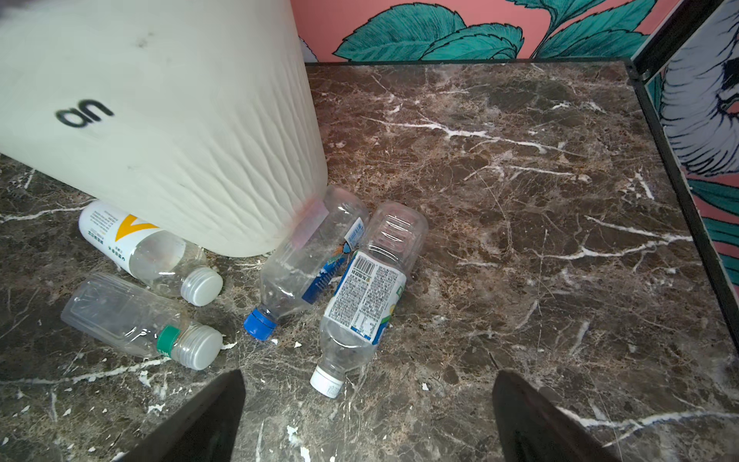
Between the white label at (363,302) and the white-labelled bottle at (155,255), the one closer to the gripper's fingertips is the white label.
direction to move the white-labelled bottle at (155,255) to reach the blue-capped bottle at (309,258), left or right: right
